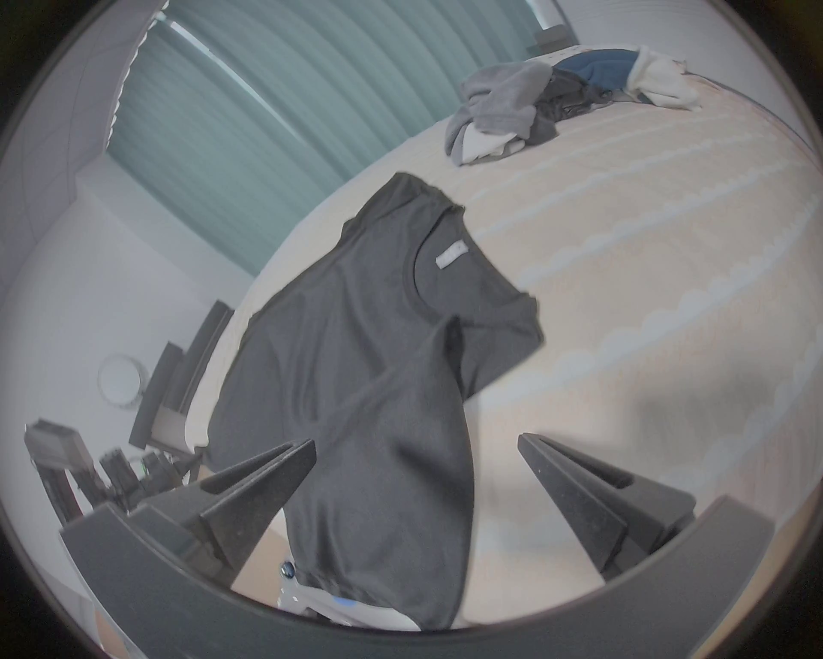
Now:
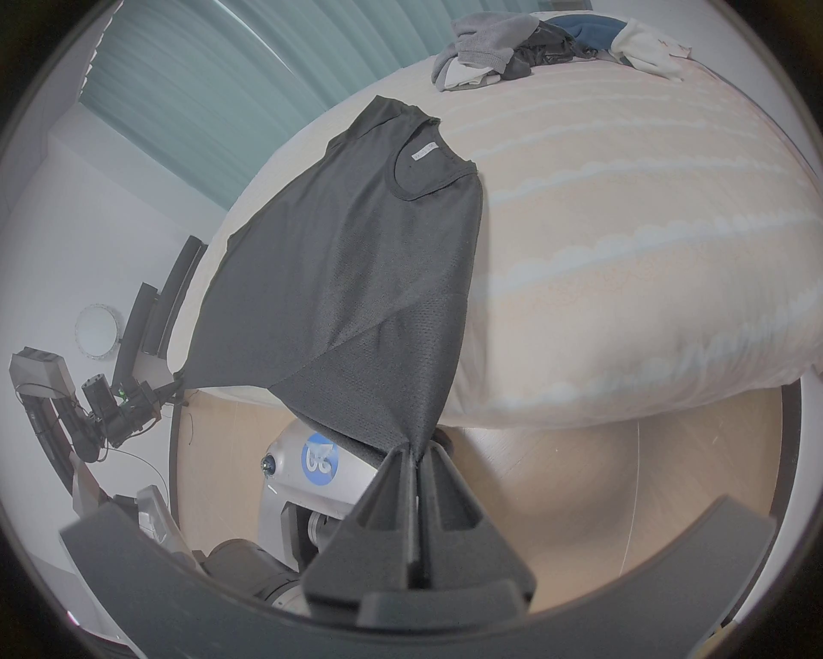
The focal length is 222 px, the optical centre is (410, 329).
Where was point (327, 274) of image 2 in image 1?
[341, 445]
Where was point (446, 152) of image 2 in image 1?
[483, 265]
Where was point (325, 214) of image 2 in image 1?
[337, 340]
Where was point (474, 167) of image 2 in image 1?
[530, 302]
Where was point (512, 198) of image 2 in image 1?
[594, 370]
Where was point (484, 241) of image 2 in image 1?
hidden
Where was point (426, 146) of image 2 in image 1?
[452, 248]
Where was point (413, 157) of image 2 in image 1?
[437, 263]
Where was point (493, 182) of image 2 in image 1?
[561, 333]
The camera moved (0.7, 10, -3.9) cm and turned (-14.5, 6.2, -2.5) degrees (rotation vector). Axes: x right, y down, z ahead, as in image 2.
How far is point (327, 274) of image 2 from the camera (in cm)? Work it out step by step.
In image 1: (341, 445)
Lens distortion: too large to triangulate
Depth ≈ 20.9 cm
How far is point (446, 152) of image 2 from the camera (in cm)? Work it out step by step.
In image 1: (483, 265)
Lens distortion: too large to triangulate
Depth ≈ 20.7 cm
